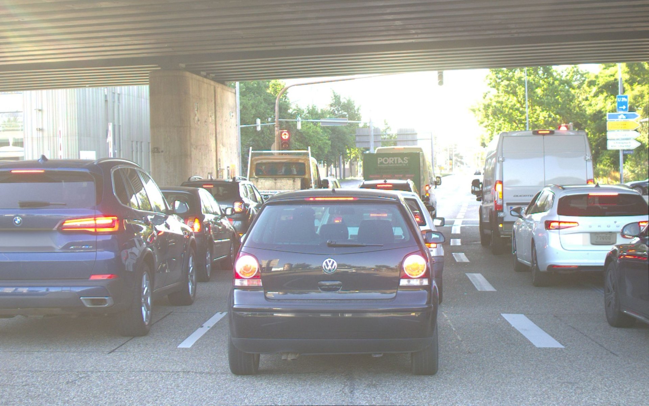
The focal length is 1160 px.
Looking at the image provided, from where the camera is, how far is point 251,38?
96.7 ft

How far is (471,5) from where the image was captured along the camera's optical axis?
24027mm

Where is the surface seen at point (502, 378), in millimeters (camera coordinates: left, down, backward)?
(-1392, 1376, -8954)

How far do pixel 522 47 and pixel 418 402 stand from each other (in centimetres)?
2661

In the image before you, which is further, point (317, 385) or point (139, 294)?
point (139, 294)

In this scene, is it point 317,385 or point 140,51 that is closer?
point 317,385

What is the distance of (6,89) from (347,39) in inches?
760

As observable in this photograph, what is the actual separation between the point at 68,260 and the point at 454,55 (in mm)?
25772

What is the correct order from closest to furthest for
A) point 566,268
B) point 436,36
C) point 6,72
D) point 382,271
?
1. point 382,271
2. point 566,268
3. point 436,36
4. point 6,72

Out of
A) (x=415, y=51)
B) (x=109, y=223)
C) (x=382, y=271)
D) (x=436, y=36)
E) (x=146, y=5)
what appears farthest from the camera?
(x=415, y=51)

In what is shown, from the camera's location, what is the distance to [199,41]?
29874 mm

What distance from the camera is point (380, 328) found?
27.5 ft

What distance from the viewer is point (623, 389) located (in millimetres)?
8482

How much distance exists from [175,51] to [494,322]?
21.2 metres

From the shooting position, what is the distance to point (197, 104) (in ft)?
114

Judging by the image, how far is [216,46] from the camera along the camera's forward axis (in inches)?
1218

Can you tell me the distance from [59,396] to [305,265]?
1999mm

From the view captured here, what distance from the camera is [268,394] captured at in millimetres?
8296

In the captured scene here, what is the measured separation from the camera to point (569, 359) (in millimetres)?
10004

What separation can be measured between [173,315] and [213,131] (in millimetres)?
23616

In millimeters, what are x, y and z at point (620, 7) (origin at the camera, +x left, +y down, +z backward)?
(-6476, -4134, -25158)

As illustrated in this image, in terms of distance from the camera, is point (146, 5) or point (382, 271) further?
point (146, 5)

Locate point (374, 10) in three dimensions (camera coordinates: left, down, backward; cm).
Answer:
(-110, -397, -2464)
